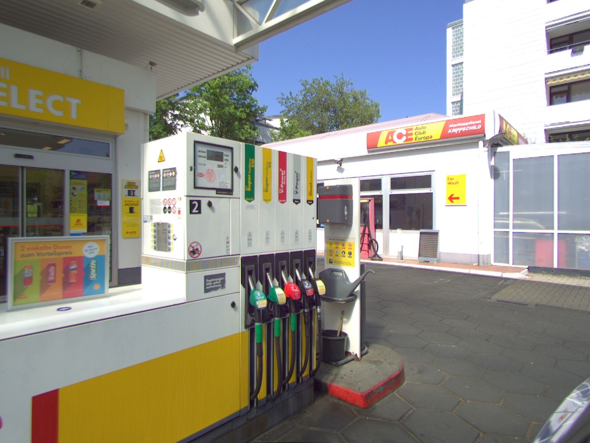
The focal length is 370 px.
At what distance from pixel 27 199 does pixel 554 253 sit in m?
12.4

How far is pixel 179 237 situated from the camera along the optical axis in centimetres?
211

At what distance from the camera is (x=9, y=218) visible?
5.79 m

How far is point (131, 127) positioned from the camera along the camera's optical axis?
283 inches

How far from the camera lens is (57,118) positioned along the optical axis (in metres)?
5.92

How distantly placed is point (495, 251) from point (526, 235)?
91cm

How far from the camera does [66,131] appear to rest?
6.32 meters

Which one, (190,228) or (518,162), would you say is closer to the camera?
(190,228)

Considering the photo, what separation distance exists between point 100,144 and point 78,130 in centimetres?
157

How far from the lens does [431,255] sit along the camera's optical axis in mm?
11683

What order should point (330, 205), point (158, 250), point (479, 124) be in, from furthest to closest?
point (330, 205) > point (479, 124) > point (158, 250)

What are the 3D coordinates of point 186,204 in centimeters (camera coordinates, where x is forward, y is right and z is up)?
(210, -63, 9)

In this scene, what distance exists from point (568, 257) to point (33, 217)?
12.5 meters

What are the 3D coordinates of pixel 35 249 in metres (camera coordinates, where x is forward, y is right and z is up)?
(1.73, -1.25, -0.13)

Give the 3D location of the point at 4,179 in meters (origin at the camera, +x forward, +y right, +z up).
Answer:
(8.83, -7.19, 0.99)

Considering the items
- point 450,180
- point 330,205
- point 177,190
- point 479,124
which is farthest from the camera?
point 330,205

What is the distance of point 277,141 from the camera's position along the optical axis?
771 inches

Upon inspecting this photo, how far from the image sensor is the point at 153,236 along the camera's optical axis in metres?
2.30

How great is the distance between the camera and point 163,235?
2249mm

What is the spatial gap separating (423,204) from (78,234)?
653 inches

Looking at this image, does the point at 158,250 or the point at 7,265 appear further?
the point at 7,265

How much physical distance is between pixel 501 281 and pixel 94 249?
947cm

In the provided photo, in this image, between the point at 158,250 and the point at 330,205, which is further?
the point at 330,205
